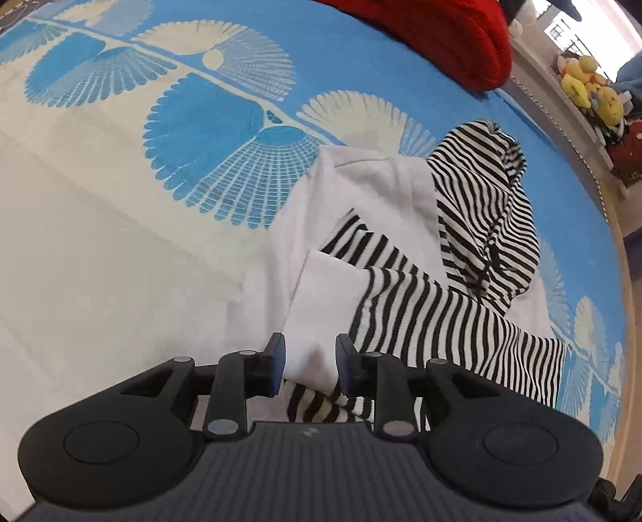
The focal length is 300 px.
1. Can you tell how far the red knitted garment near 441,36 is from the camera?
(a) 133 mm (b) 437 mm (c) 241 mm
b
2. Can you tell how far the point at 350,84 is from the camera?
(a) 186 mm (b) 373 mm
b
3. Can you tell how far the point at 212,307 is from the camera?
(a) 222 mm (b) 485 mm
a
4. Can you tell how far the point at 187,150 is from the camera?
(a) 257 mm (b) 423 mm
a
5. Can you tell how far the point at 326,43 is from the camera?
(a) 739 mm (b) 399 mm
b
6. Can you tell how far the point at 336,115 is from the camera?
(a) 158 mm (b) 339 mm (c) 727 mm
b
